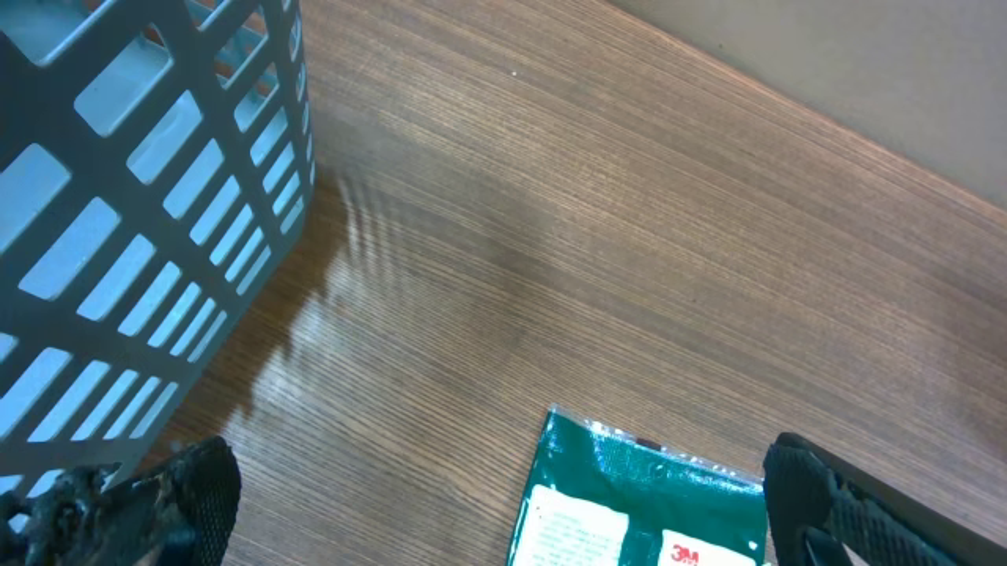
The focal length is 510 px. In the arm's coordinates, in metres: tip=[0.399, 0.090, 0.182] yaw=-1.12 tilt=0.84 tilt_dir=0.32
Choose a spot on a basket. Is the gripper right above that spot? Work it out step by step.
Basket: pixel (159, 165)
Going straight down, the gripper lands at: (447, 474)
Offset right in the picture ≈ -0.095 m
Offset up in the picture ≈ 0.080 m
Picture right, in the arm's axes = (cos(yaw), sin(yaw)) = (cos(-1.12), sin(-1.12)) = (0.436, -0.900)
Picture up, in the arm's axes = (-sin(yaw), cos(yaw)) = (0.900, 0.436)
Move = offset right × picture right + offset up × picture up = -0.095 × (0.436, -0.900) + 0.080 × (0.900, 0.436) = (0.031, 0.120) m
New position = tip + move = (0.399, 0.090) + (0.031, 0.120) = (0.430, 0.210) m
Distance to move = √(0.031² + 0.120²) = 0.124 m
Lined up (within 0.02 m)? 0.124 ≥ 0.02, so no
